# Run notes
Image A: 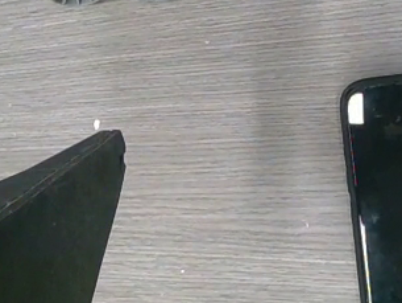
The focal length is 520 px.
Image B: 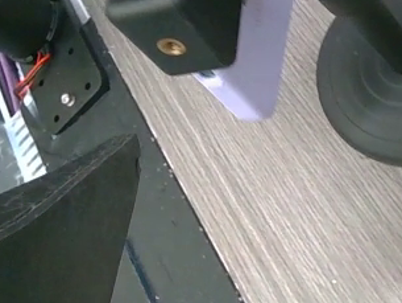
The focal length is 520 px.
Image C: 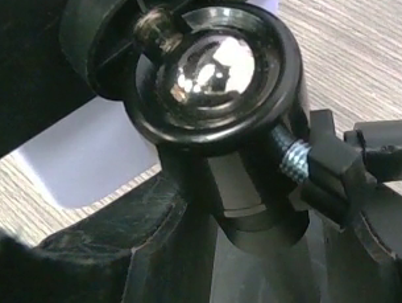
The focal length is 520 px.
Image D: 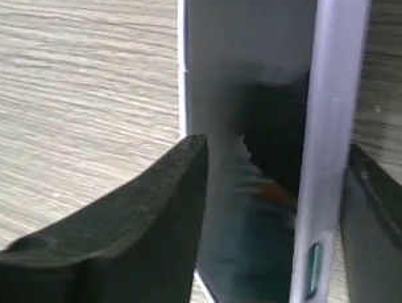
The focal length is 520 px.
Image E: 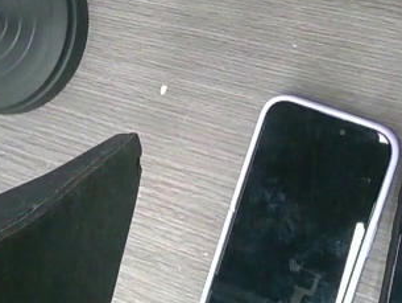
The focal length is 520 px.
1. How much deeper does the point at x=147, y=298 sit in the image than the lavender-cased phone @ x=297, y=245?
4.9 cm
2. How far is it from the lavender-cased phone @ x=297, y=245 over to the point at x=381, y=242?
4.4 cm
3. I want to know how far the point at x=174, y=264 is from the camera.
30.9 cm
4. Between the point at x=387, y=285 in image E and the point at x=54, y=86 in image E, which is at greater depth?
the point at x=54, y=86 in image E
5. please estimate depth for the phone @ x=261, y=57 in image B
18.8 cm
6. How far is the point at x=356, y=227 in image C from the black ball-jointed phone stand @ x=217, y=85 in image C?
3.4 cm
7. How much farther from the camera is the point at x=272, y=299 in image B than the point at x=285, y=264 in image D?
18.4 cm
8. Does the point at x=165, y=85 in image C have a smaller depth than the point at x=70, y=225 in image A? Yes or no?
yes
